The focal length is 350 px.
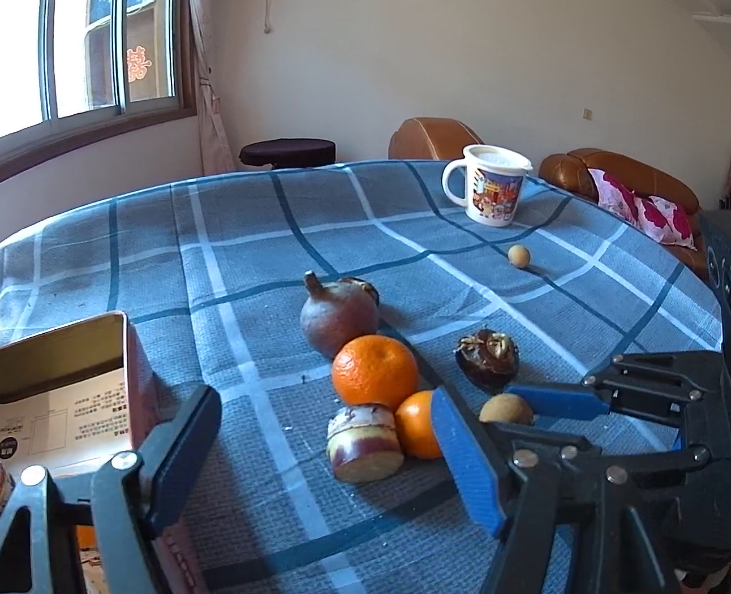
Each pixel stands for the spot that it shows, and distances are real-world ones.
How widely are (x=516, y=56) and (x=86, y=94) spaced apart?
8.895ft

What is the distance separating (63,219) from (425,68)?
244.6 cm

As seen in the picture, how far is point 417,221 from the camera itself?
449mm

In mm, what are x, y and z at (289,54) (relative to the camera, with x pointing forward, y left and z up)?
(1963, 483, 1723)

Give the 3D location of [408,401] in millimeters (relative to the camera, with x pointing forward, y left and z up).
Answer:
(166, -22, -51)

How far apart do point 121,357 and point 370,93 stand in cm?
246.0

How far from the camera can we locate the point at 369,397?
0.560 feet

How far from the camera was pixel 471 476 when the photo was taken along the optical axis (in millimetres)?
81

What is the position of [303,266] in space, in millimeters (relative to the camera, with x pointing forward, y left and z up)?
(328, 59, 30)

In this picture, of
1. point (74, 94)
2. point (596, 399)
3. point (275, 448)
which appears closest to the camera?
point (596, 399)

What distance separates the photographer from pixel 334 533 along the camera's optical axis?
0.416ft

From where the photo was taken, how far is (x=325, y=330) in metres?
0.204

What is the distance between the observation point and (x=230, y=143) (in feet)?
7.482

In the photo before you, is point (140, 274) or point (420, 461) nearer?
point (420, 461)

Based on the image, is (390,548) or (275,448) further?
(275,448)

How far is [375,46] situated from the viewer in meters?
1.949

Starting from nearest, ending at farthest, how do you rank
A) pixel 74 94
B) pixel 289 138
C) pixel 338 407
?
pixel 338 407 → pixel 74 94 → pixel 289 138

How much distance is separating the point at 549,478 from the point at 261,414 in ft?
0.504

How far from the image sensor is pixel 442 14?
5.880ft

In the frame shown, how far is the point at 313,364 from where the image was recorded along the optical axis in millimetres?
219

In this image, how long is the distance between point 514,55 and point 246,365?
109.12 inches

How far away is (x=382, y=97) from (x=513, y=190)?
2.147m

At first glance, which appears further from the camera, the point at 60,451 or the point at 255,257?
the point at 255,257
